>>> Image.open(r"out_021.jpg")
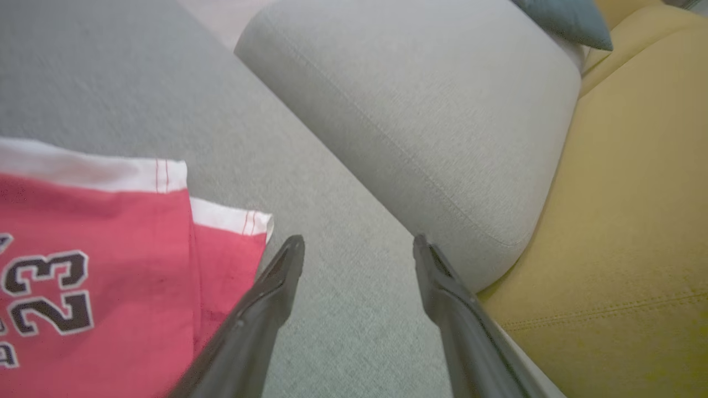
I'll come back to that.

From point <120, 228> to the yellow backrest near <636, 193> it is 51.9 cm.
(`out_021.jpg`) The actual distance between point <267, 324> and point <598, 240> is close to 40.6 cm.
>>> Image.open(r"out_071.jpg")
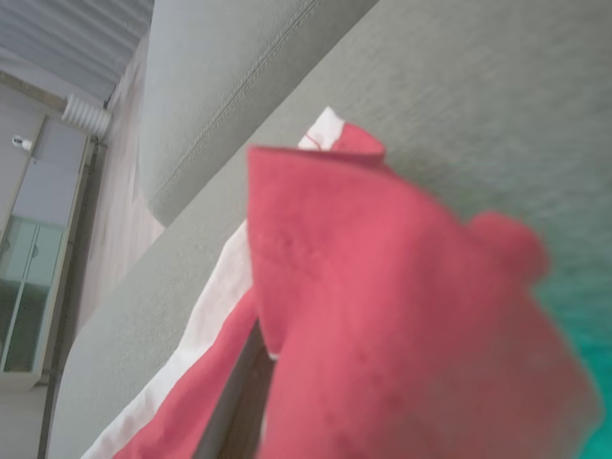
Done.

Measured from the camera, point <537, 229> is 8.0 cm away.
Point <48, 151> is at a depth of 231.7 cm.
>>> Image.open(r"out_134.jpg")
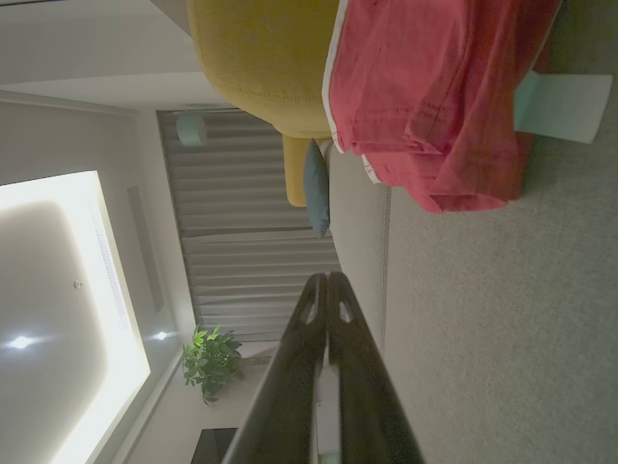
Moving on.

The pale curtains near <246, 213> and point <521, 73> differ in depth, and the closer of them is point <521, 73>.
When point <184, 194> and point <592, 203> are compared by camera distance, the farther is point <184, 194>.
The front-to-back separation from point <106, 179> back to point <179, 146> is 63.2 cm.
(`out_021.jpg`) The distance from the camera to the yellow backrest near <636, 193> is 33.3 cm.
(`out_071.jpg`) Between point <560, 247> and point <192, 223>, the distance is 23.2 cm.
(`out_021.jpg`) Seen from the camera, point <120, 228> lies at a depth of 13.8 cm.
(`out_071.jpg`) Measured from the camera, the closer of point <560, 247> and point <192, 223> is point <560, 247>.
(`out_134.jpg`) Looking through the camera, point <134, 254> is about 356.6 cm away.
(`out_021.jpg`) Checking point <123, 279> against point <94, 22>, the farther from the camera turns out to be point <94, 22>.
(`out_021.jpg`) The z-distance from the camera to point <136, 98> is 19.8 cm.
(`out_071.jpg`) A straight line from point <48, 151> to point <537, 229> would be 305.9 cm long.
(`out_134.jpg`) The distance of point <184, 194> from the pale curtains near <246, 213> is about 76.1 cm.
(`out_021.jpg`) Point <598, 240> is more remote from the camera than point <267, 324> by 24.9 cm.
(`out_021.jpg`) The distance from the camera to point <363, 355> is 17.8 cm.
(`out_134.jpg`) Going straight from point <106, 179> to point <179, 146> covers 91.3 cm.
